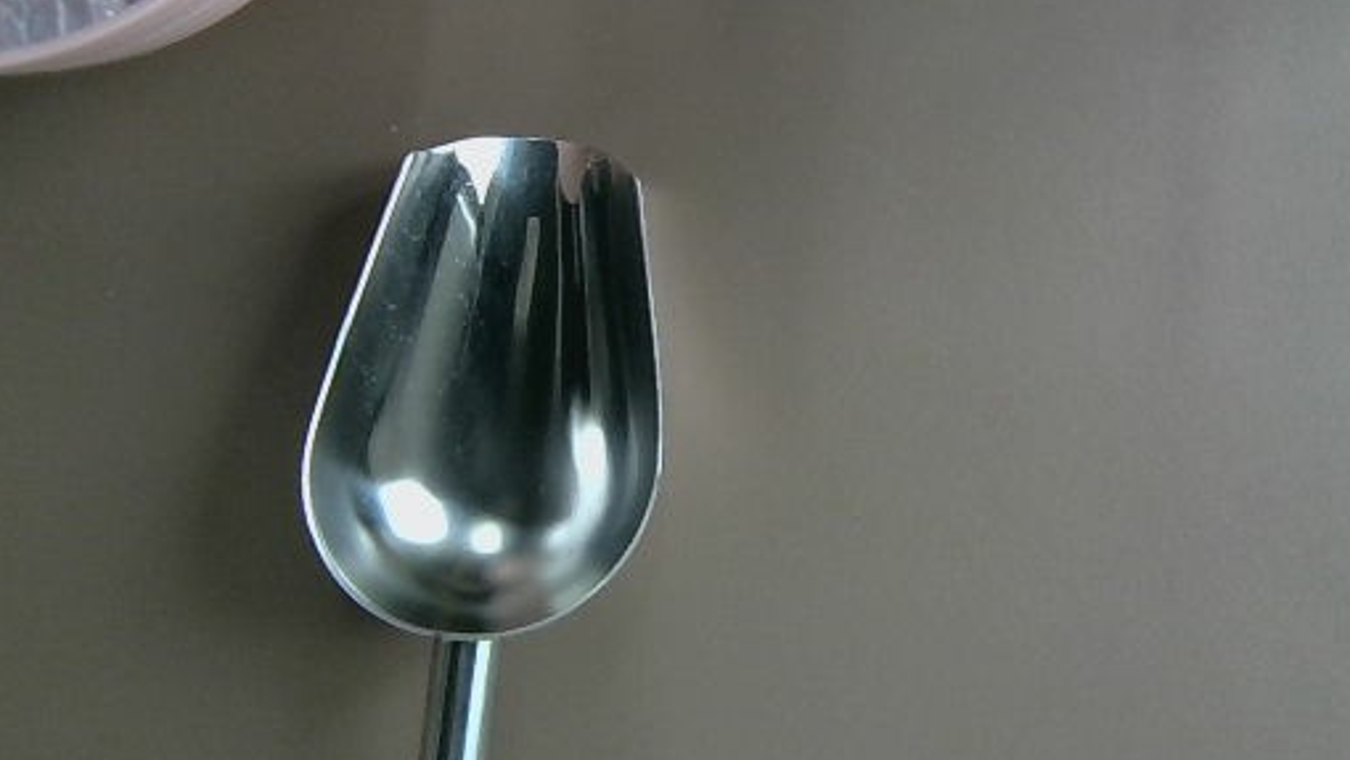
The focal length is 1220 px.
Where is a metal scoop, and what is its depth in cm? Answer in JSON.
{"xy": [480, 475], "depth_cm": 35.7}
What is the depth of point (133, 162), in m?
0.379
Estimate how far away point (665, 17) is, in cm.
38.9
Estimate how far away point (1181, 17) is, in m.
0.397
